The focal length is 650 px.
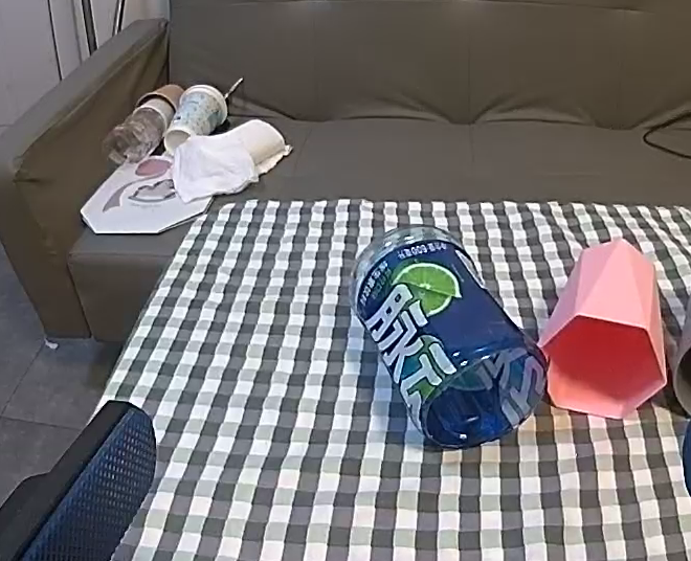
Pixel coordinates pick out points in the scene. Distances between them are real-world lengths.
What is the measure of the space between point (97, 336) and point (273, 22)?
64.4 cm

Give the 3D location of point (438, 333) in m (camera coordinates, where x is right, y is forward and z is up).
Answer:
(0.041, 0.284, -0.024)

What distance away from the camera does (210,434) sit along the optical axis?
0.319m

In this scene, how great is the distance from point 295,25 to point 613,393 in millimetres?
1005

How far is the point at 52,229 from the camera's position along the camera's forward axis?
0.872 metres

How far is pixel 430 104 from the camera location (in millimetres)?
1162

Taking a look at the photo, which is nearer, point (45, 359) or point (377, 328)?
point (377, 328)

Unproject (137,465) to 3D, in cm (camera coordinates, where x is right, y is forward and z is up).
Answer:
(-3.6, 10.3, -3.2)

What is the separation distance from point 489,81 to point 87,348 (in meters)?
0.899

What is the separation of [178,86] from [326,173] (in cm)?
41.5

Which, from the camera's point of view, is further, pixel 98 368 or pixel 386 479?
pixel 98 368

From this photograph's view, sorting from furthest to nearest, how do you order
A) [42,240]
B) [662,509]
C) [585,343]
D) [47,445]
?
[47,445]
[42,240]
[585,343]
[662,509]

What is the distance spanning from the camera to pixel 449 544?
0.855ft

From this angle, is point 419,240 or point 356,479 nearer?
point 356,479

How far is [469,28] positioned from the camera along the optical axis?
1.093 metres

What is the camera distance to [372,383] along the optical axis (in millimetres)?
347

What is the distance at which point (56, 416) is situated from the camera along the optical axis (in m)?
1.009

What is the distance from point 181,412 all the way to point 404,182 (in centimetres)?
69.8

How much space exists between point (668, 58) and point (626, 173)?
0.306 meters

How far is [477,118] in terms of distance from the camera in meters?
1.164

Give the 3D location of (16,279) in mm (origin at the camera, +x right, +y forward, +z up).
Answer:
(-745, 1324, -12)

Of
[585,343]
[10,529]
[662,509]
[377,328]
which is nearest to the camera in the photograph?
[10,529]

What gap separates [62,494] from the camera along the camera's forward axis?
82 millimetres
